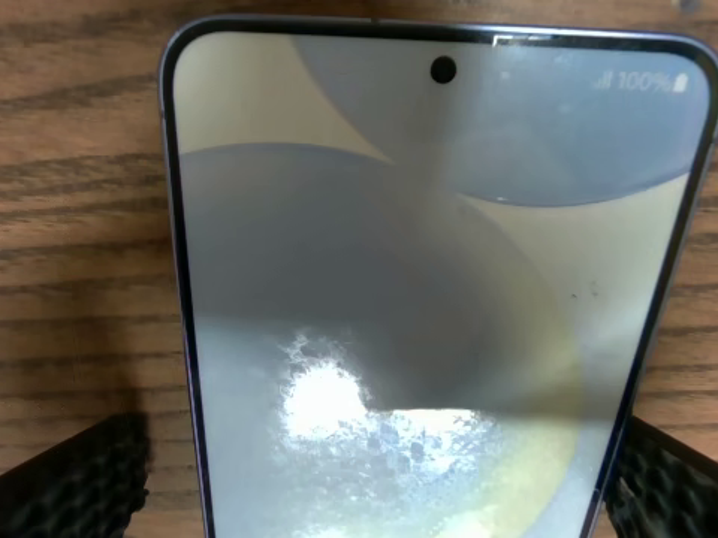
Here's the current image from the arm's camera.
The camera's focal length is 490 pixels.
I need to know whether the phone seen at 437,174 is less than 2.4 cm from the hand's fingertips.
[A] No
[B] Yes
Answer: A
